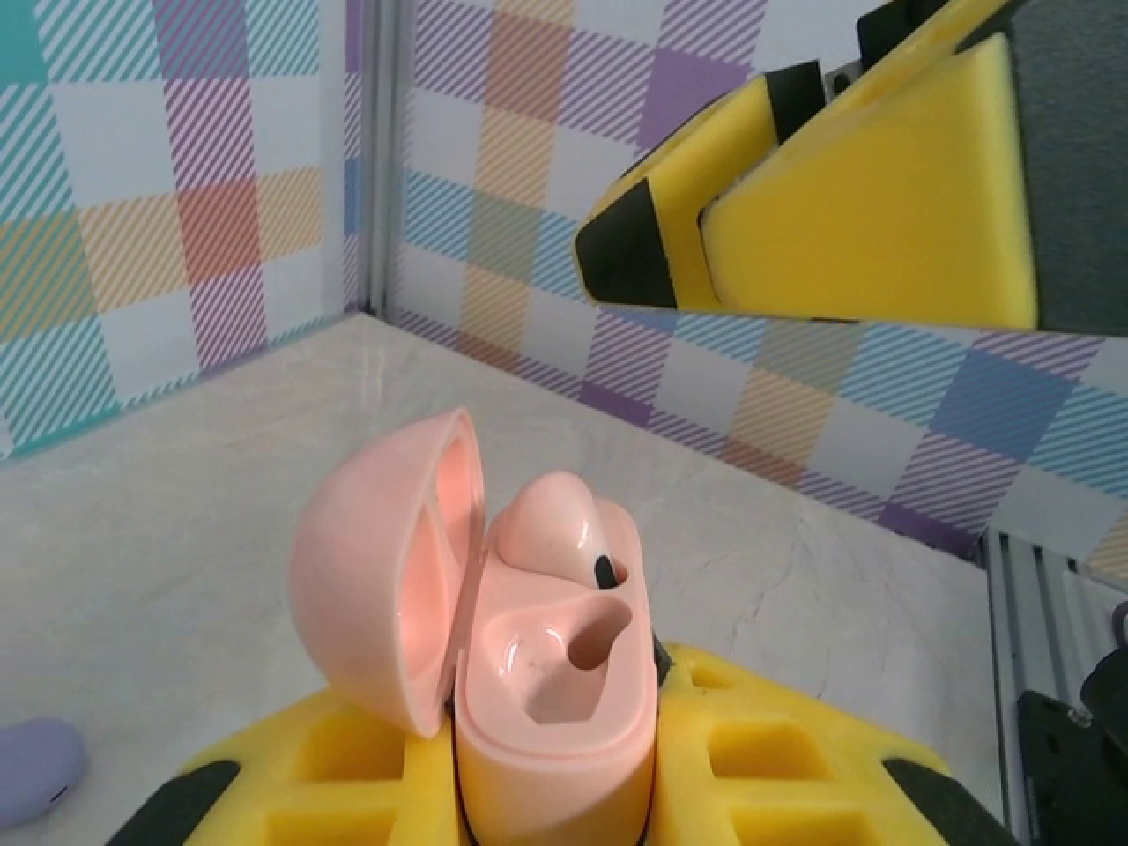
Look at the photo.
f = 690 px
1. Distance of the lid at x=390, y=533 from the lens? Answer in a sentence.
In this image, the depth of the lid at x=390, y=533 is roughly 6.3 centimeters.
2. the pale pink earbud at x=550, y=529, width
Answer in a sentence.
The span of the pale pink earbud at x=550, y=529 from edge to edge is 1.3 centimeters.
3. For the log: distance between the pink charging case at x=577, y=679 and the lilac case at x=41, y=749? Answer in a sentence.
The distance separating the pink charging case at x=577, y=679 and the lilac case at x=41, y=749 is roughly 38.8 centimeters.
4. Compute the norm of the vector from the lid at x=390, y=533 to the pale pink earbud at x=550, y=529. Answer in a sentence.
Measured point to point, the lid at x=390, y=533 and the pale pink earbud at x=550, y=529 are 2.4 centimeters apart.
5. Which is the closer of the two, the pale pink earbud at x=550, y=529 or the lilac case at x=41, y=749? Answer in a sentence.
Looking at the pale pink earbud at x=550, y=529 and the lilac case at x=41, y=749, what sits nearer the lens is the pale pink earbud.
